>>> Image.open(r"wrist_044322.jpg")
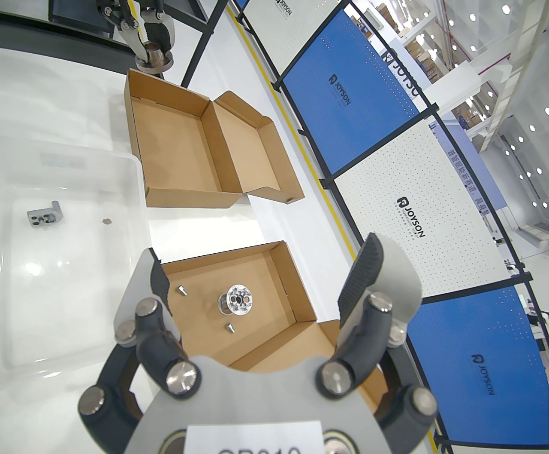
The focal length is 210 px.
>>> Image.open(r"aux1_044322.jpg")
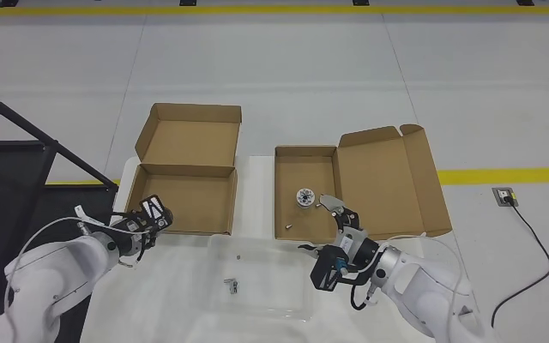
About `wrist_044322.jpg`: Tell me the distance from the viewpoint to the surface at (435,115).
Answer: Around 1611 millimetres.
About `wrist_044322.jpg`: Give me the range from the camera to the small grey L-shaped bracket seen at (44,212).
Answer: Around 290 millimetres.
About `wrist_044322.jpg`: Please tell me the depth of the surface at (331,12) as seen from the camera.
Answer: Around 1956 millimetres.
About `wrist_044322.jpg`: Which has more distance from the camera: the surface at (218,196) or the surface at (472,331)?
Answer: The surface at (472,331).
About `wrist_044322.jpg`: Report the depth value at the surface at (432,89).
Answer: Around 2158 millimetres.
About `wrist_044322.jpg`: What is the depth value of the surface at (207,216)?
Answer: Around 479 millimetres.
